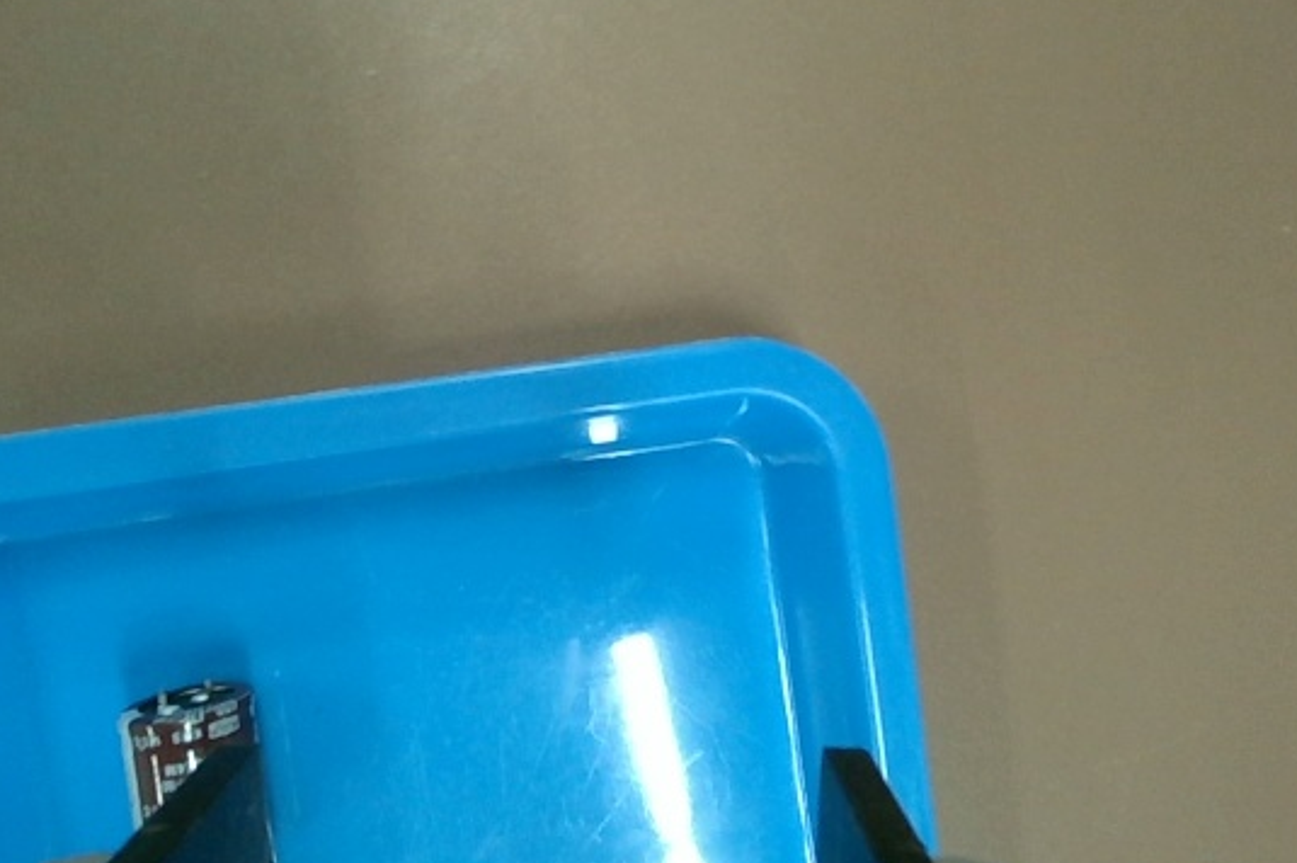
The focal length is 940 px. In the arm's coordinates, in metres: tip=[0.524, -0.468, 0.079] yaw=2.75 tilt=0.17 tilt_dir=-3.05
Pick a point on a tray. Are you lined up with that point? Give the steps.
Tray: pixel (553, 616)
Where the gripper would land: (514, 678)
Gap right in the picture: about 0.011 m
Gap up in the picture: about 0.016 m
Picture right, in the arm's axes = (cos(yaw), sin(yaw)) = (cos(2.75), sin(2.75)) = (-0.924, 0.382)
Picture up, in the arm's axes = (-sin(yaw), cos(yaw)) = (-0.382, -0.924)
Move = gap right * picture right + gap up * picture up = 0.011 * (-0.924, 0.382) + 0.016 * (-0.382, -0.924) = (-0.016, -0.011) m
New position = tip + move = (0.524, -0.468) + (-0.016, -0.011) = (0.508, -0.479) m
Distance to move = sqrt((-0.016)^2 + (-0.011)^2) = 0.019 m
Lined up (within 0.02 m)? 0.019 < 0.02, so yes
